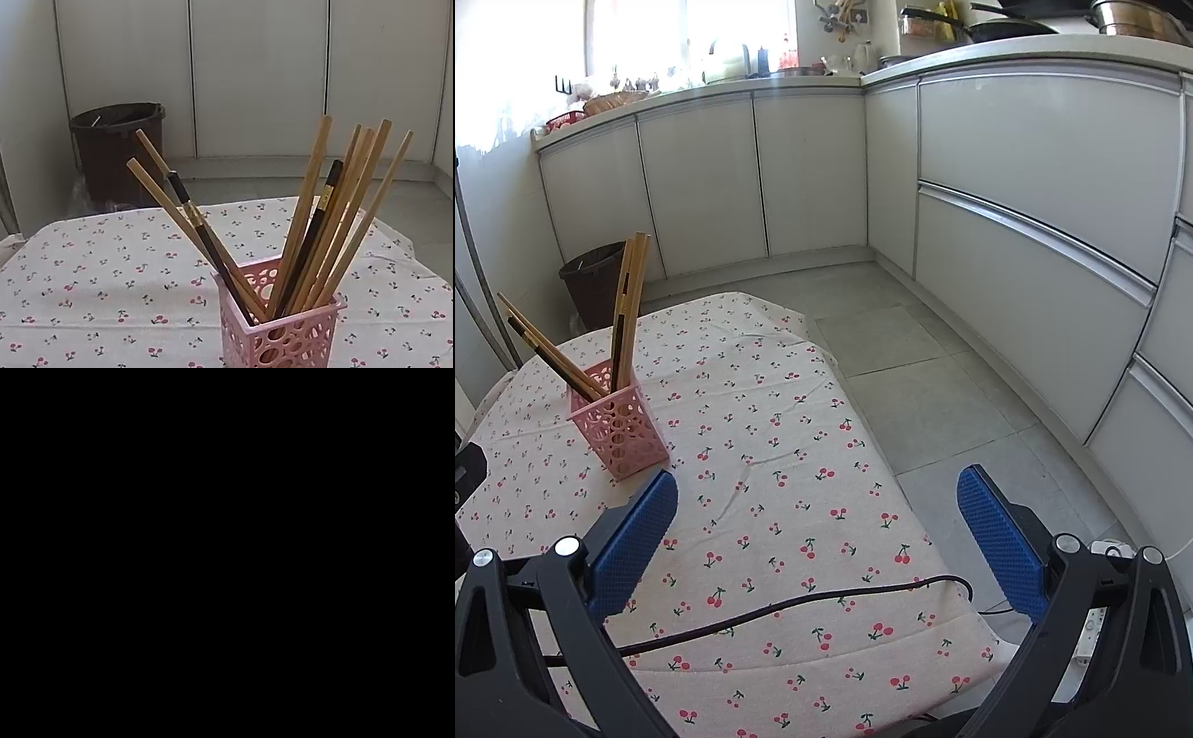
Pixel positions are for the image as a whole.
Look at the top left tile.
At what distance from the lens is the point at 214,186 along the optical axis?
1322 millimetres

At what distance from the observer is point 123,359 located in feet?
1.153

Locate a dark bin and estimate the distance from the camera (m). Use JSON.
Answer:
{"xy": [119, 144], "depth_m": 0.999}

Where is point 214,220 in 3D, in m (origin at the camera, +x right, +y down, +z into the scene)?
(-0.016, 0.051, 0.573)

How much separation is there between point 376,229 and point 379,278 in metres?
0.107

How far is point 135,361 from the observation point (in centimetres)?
35.0

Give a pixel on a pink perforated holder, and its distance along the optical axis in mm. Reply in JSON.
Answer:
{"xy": [279, 348], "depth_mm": 271}

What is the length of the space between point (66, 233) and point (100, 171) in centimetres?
48.3

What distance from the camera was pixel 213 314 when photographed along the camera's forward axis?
40.9cm

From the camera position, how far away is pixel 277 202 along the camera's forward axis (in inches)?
24.49

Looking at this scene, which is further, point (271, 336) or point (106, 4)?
point (106, 4)

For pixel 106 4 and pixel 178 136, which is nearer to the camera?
pixel 106 4

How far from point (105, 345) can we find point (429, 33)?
1.262 metres

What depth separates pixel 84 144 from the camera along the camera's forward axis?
1028mm

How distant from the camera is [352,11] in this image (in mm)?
1136

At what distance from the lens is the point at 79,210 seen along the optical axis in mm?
1057

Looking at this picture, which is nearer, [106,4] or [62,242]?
[62,242]

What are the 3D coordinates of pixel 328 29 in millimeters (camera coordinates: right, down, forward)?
(297, -471, 1160)

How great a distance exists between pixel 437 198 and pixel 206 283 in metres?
1.096
